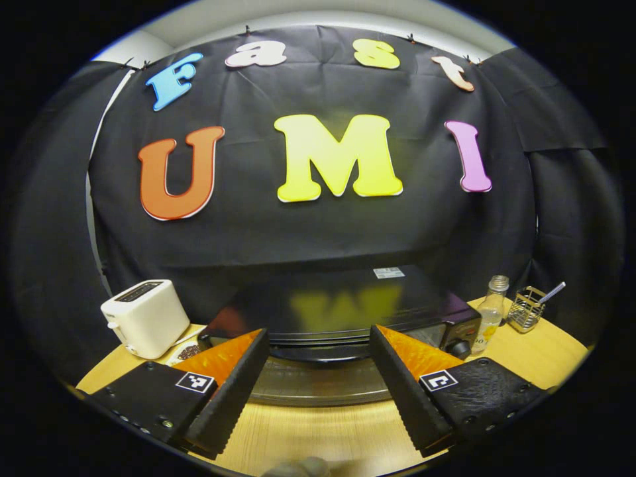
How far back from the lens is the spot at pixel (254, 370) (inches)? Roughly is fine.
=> 4
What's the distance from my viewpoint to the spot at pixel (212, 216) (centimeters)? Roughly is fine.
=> 49
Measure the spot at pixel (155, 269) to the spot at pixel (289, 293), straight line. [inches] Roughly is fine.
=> 19
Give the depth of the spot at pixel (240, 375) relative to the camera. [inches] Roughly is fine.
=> 3
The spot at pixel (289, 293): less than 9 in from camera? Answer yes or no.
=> No
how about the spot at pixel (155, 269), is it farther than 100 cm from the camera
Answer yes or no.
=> No
